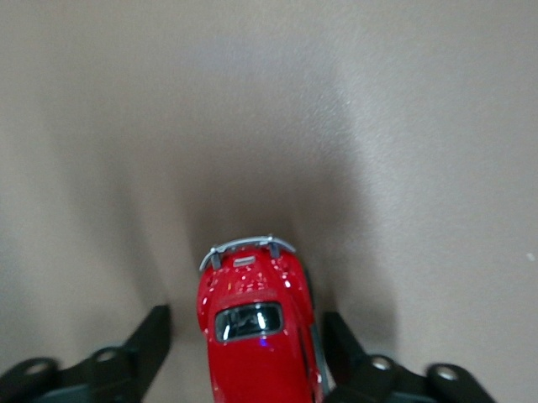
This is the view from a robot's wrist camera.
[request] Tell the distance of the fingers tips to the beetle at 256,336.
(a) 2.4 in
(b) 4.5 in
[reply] (a) 2.4 in
